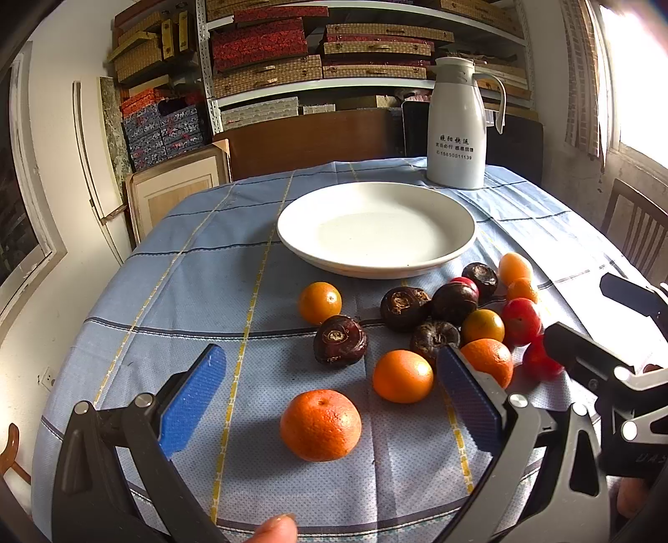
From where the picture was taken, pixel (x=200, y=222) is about 17.7 inches away.
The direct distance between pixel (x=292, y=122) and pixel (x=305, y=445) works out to 50.3 inches.
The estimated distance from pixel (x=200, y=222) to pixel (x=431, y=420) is 19.2 inches.
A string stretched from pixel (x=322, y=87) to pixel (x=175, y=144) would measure 32.9 inches.
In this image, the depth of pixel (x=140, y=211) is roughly 43.1 inches.
